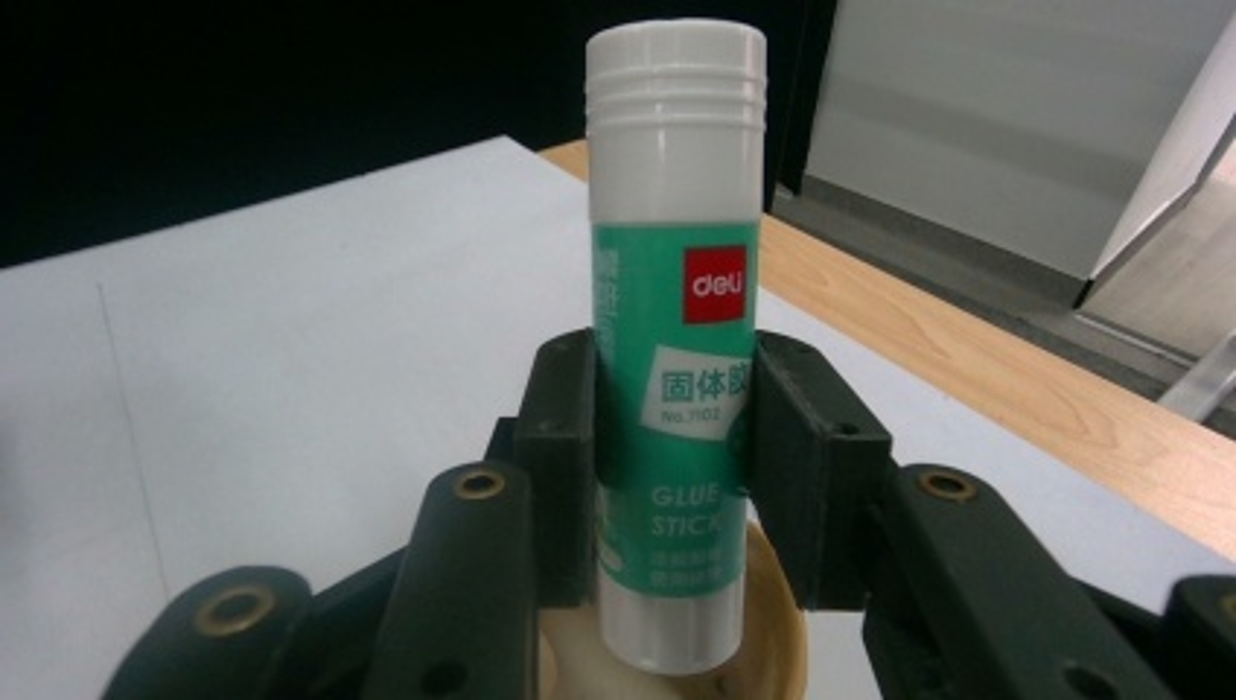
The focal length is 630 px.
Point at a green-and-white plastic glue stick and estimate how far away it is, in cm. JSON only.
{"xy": [674, 336], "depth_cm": 9.1}
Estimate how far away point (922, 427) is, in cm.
26.7
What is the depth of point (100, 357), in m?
0.31
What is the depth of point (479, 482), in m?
0.07
